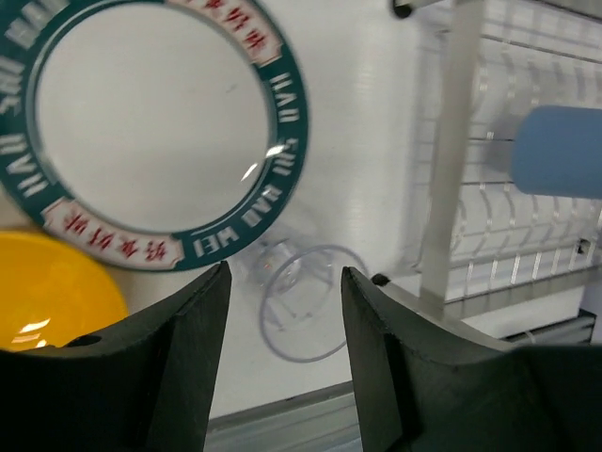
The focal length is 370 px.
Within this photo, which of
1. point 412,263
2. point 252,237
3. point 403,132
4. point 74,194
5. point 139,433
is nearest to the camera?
point 139,433

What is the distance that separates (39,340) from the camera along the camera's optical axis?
241 mm

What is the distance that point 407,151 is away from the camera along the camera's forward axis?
0.359 m

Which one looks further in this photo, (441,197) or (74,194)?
(441,197)

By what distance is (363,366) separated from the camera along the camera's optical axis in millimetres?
102

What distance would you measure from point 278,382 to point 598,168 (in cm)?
33.6

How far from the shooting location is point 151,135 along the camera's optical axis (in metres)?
0.248

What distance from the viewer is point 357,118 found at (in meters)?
0.324

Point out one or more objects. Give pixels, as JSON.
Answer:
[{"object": "clear glass", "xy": [306, 301]}]

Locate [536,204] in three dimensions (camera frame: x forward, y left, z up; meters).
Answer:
(0.473, -0.307, 0.031)

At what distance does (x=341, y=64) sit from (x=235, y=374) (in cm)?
28.5

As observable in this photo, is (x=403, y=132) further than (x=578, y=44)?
No

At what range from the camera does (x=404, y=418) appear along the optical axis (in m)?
0.063

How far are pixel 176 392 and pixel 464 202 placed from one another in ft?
1.299

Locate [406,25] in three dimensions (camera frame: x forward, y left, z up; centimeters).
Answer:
(32.3, -9.5, 17.9)

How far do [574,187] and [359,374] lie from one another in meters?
0.316

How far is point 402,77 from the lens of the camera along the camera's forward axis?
33.5 cm

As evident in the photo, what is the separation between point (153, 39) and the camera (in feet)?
0.767
